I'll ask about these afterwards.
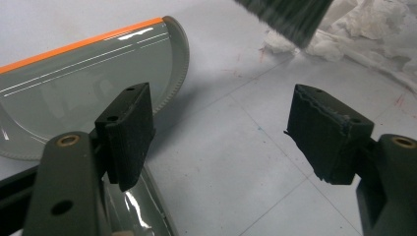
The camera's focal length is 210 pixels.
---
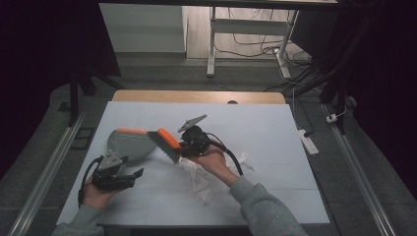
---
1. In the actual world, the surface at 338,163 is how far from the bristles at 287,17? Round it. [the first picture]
Around 12 cm, point to point.
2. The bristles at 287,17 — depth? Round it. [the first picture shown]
16 cm or so.
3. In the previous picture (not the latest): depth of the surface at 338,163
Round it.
Depth: 8 cm.
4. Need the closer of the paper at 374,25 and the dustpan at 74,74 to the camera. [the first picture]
I'd say the dustpan.
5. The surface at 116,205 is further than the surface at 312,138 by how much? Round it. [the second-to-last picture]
Around 4 cm, I think.
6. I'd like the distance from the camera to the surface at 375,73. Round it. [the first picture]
Approximately 21 cm.
